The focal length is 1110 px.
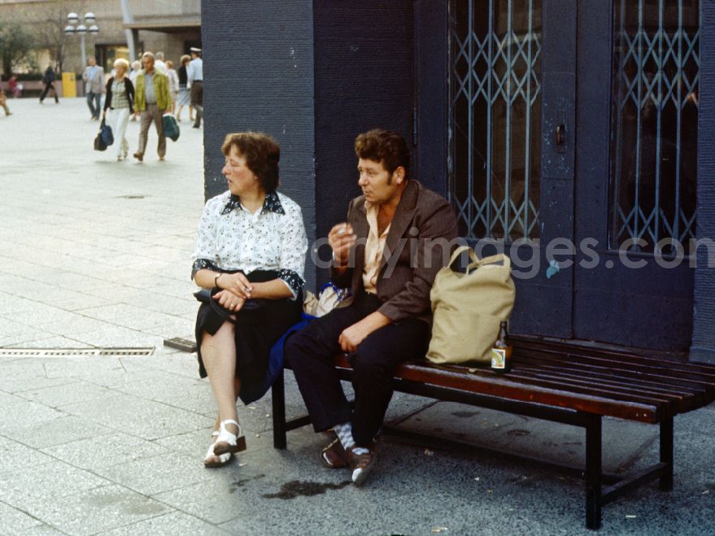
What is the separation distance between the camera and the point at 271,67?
7.13 meters

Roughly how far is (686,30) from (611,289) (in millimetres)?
1594

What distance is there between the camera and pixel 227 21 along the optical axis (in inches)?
287

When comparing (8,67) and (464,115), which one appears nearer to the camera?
(464,115)

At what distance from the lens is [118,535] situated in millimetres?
4344

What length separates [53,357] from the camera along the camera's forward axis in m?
7.19

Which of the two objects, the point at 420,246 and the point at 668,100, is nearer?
the point at 420,246

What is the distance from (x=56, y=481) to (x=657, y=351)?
360 centimetres

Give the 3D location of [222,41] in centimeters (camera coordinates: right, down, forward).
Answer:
(-89, -150, 734)

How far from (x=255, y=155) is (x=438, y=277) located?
3.81 ft

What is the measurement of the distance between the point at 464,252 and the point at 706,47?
2.19 metres

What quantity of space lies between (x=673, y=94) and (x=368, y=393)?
288 cm

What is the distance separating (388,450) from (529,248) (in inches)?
87.2

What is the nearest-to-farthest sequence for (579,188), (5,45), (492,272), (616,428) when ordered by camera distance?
(492,272) → (616,428) → (579,188) → (5,45)

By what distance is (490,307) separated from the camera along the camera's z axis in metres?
4.76

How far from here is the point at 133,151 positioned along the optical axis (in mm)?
22508

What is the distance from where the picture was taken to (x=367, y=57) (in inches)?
286

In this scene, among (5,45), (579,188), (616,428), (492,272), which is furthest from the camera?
(5,45)

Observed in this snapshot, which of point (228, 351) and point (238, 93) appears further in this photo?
point (238, 93)

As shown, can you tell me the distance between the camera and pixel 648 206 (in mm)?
6708

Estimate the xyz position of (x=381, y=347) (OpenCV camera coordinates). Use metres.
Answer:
(0.11, 0.36, 4.93)

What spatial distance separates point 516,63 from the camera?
7085mm

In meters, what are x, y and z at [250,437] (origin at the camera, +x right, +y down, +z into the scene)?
(-0.55, 0.86, 5.66)
